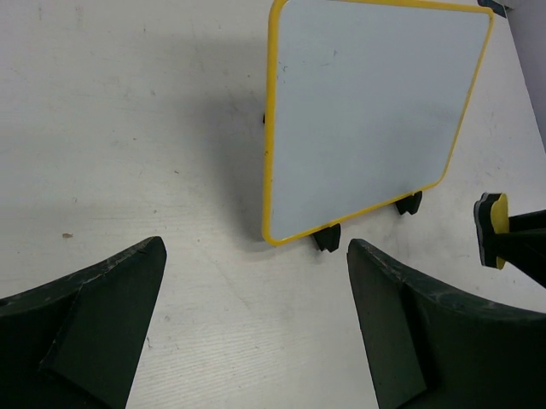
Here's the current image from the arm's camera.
closest to cam between point (498, 180) and point (23, 49)? point (23, 49)
How far away from the viewer does point (379, 325) sit in mm? Leave out the unit. 108
Give me the depth of point (140, 59). (in mm) Leave out the unit. 323
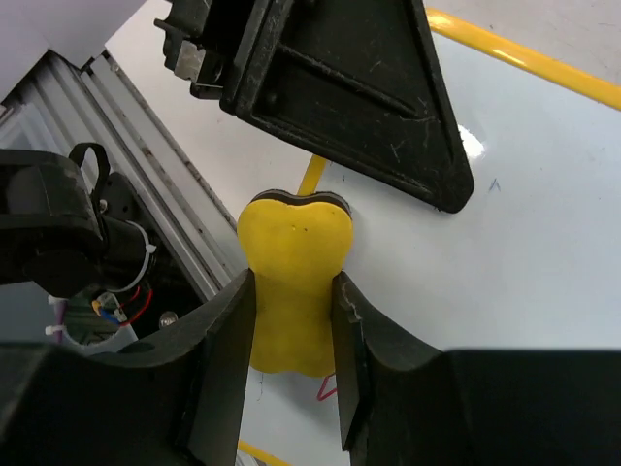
closest to cam between point (273, 178) and point (223, 110)? point (223, 110)
How far away from the viewer does point (314, 49) sit in mm? Leave out the unit. 115
Give me the depth of point (229, 224). (in mm) Leave out the unit. 356
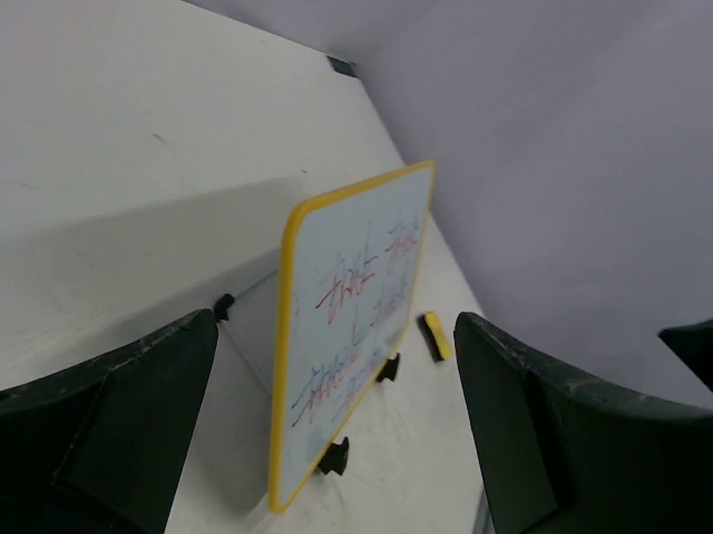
closest to cam between point (480, 124) and point (81, 162)? point (81, 162)
How far away from the viewer does point (498, 364) sit in mm? Leave out the unit. 105
Give me the depth of point (482, 442). (in mm) Leave out the unit. 119
